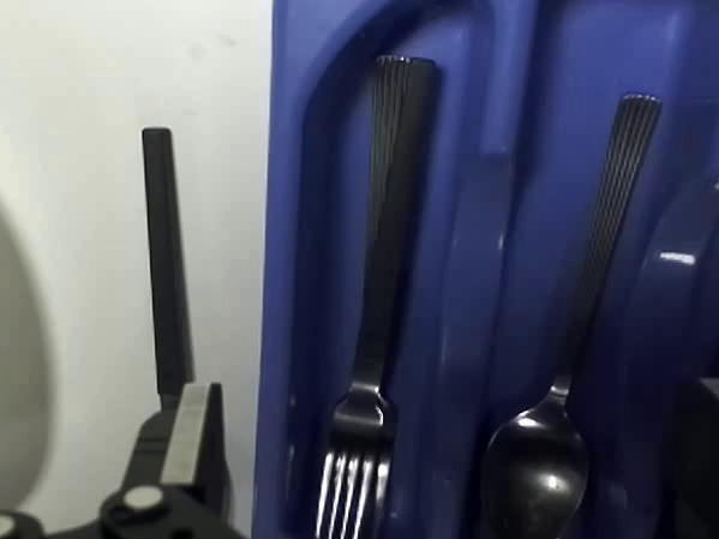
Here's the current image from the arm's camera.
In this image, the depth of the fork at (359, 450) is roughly 33.3 cm.
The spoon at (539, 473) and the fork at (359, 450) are 7.1 cm apart.
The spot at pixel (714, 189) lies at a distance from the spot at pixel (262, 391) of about 16.5 cm.
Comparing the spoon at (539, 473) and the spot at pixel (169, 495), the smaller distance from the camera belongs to the spot at pixel (169, 495).
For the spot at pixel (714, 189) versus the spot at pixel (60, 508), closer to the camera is the spot at pixel (714, 189).
